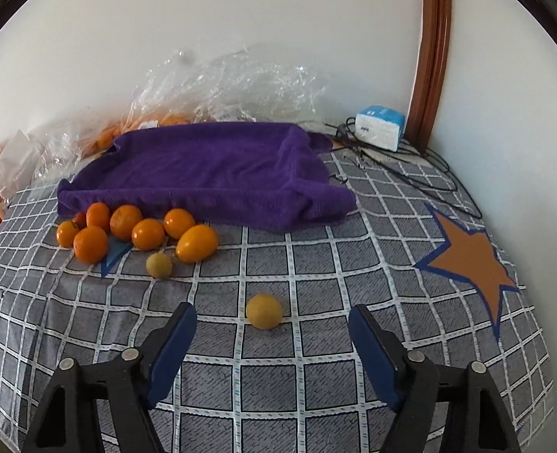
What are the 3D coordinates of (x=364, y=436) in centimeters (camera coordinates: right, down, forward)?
(5.9, 13.7, 10.6)

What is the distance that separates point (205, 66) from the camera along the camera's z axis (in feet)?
1.357

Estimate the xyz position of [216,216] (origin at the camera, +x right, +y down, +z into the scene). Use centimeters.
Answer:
(-6.5, -1.1, 24.5)

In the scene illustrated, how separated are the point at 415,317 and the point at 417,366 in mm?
125

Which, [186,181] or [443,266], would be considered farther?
[186,181]

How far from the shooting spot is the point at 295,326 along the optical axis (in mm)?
169

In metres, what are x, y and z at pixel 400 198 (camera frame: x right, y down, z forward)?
(0.163, -0.039, 0.292)

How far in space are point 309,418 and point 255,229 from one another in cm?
18.0

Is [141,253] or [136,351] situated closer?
[136,351]

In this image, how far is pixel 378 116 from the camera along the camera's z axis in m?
0.396

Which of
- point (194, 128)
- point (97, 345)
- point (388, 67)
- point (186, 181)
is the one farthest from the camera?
point (388, 67)

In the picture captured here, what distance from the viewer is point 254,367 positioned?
5.66 inches

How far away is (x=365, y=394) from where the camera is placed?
0.128m

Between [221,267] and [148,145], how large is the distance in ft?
1.042

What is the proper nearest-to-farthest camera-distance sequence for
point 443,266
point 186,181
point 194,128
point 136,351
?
point 136,351
point 443,266
point 186,181
point 194,128

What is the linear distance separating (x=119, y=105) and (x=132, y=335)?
58.5 cm

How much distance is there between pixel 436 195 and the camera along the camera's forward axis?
31.9 cm

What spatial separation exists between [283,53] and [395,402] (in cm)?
58.0

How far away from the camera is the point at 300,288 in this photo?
194mm

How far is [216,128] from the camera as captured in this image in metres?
0.381

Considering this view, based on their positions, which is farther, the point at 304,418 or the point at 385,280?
the point at 385,280

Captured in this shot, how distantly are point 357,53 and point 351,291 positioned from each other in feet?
1.747

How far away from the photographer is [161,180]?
0.303 m
